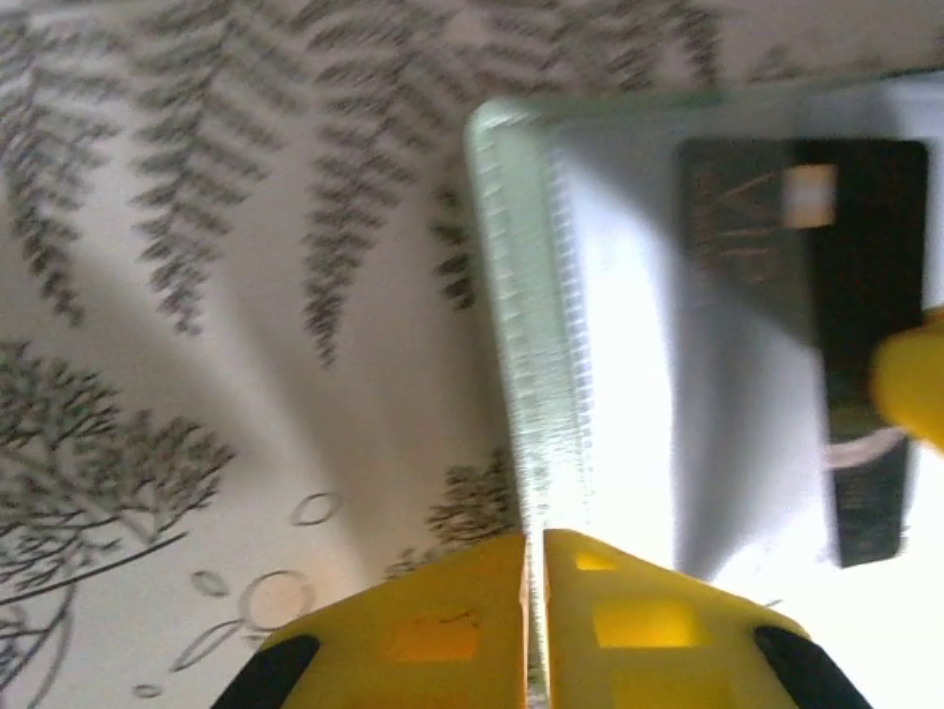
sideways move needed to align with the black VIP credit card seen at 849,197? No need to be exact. About 6 centimetres right, I think.
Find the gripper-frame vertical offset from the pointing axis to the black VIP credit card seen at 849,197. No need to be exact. Move the gripper 4 centimetres up.
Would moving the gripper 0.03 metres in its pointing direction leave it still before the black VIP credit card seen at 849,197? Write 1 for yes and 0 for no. 1
